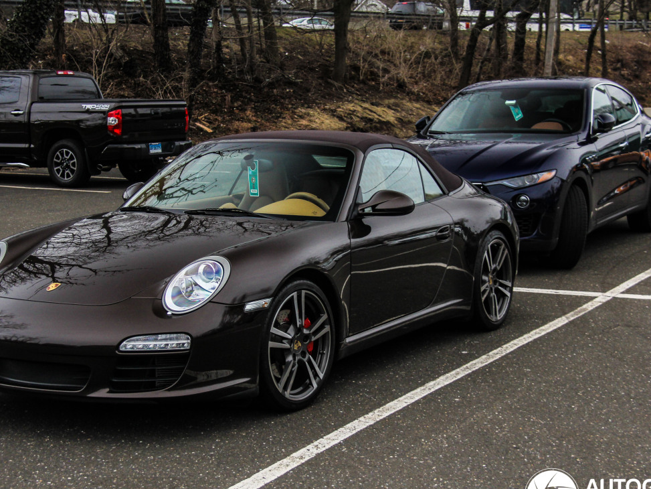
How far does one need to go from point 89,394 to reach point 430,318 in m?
2.36

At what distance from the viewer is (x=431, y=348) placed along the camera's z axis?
564cm

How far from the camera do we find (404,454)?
12.5 feet

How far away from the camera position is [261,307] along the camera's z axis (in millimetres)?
4053

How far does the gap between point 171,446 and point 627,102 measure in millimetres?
7840

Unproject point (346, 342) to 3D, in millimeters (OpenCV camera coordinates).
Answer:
(115, 528, 4661)

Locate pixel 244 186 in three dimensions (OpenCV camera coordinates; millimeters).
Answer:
(-481, -344, 5122)

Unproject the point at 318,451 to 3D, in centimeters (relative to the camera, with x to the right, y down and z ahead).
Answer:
(-3, 91, 382)

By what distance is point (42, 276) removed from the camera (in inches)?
166

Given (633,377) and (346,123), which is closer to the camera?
(633,377)

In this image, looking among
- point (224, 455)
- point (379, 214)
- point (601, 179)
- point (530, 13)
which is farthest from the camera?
point (530, 13)

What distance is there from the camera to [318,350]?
14.8ft

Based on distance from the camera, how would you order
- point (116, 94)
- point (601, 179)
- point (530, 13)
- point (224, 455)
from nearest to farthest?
point (224, 455) → point (601, 179) → point (116, 94) → point (530, 13)

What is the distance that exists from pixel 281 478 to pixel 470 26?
1666 inches

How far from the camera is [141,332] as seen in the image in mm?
3799

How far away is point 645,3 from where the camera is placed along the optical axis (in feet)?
227

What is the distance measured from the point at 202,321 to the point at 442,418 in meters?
1.30

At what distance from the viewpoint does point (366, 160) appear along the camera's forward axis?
525 cm

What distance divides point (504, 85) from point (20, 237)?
20.7 feet

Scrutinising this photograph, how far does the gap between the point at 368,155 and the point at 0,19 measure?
783 inches

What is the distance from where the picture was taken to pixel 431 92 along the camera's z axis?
105ft

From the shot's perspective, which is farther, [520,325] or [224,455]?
[520,325]

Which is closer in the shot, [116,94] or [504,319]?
[504,319]
